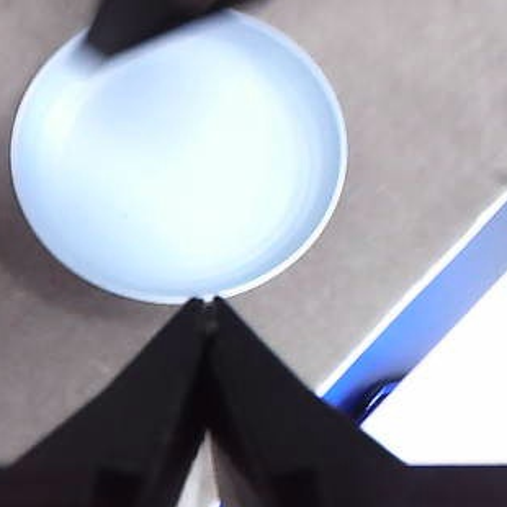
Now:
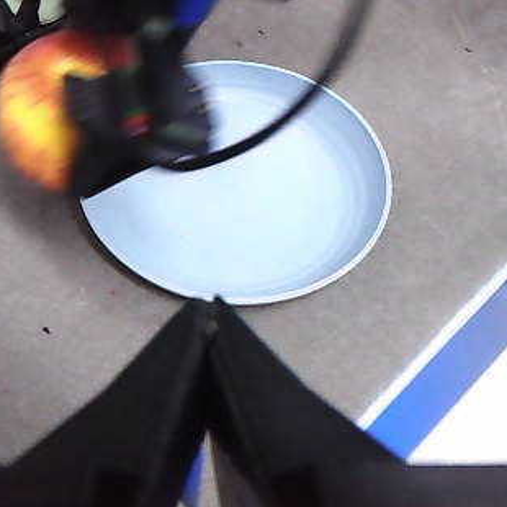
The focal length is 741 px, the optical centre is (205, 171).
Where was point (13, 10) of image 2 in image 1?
out of view
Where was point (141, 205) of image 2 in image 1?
[82, 182]
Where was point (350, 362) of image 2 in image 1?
[291, 353]
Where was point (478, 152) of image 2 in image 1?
[448, 105]
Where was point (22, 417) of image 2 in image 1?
out of view
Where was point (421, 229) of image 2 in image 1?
[377, 200]
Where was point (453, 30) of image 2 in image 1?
out of view
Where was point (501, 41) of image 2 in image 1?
out of view
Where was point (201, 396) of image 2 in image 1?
on the gripper
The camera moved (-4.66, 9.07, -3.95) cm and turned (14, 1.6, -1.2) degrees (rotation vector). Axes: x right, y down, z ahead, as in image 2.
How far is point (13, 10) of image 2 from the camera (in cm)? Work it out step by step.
Match in image 1: out of view, so can't triangulate
Depth by eye ≈ 56.5 cm
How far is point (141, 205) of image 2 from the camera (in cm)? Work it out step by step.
Match in image 1: (82, 182)
Lens distortion: small
Corrected for the turn = (82, 182) rotated by (-14, -1.6, 1.2) degrees = (54, 365)
Disparity in y = 365 − 205 = 160 px
Pixels from centre = 365 − 171 = 194 px
Depth = (focal length × move down − pixels from centre × move ahead) ÷ disparity = (741 × 9.07 − 194 × (-3.95)) ÷ 160 = (6720.87 − (-766.3)) ÷ 160 = 7487.17 ÷ 160 = 46.8 cm
